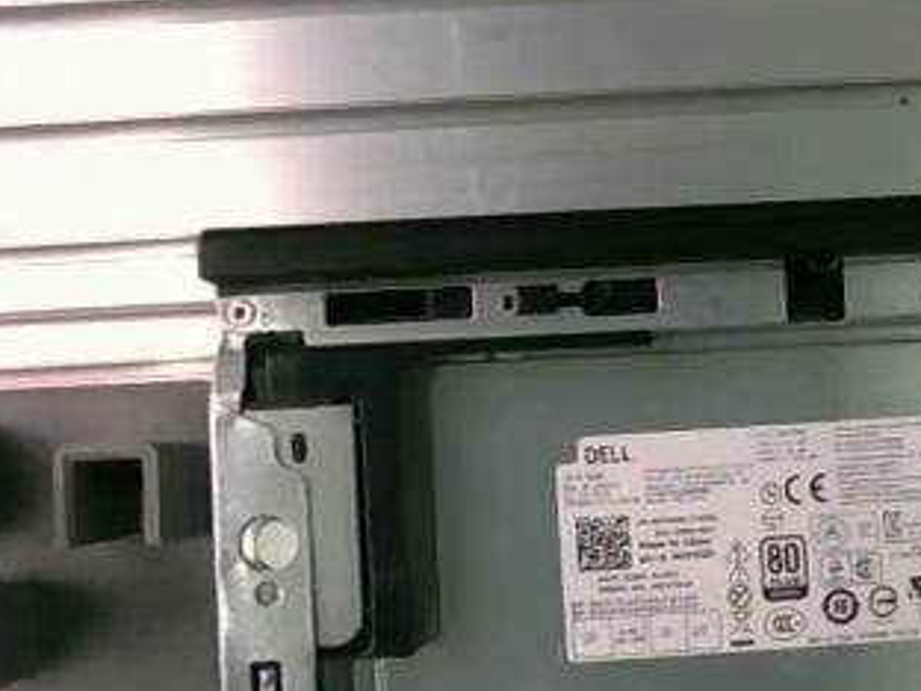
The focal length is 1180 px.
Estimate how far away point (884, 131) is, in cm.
38.5
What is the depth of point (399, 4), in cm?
38.2
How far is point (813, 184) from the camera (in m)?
0.384
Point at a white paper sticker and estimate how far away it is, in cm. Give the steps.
Position in the image: (766, 535)
Endpoints: (757, 429), (770, 650)
Size in the image = √((770 − 757)² + (650 − 429)²) = 221 px
Real size ≈ 4.2 cm
Depth = focal length × real size / size in the image = 1180 × 4.2 / 221 = 22.4 cm
